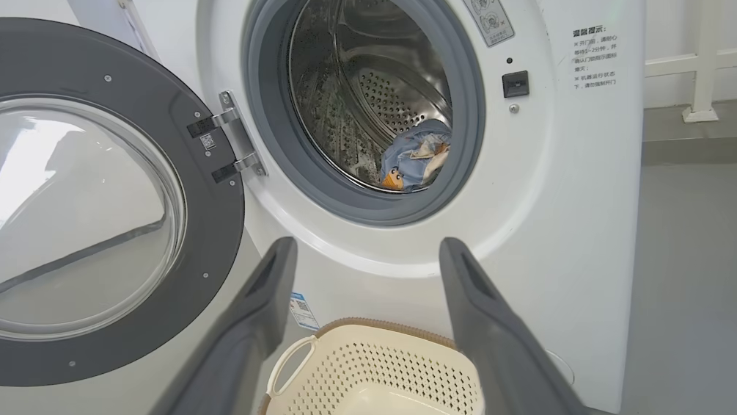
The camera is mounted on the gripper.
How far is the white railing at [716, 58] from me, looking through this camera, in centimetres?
Roughly 80.9 cm from the viewpoint.
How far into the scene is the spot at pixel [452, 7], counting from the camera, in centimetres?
That's 30.8 cm.
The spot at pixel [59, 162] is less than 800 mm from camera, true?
Yep
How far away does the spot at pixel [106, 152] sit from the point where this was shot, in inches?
It's about 15.7 in away.
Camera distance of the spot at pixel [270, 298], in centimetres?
Close to 8.0 cm.
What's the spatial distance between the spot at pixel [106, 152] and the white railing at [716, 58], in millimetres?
I get 1218 mm.
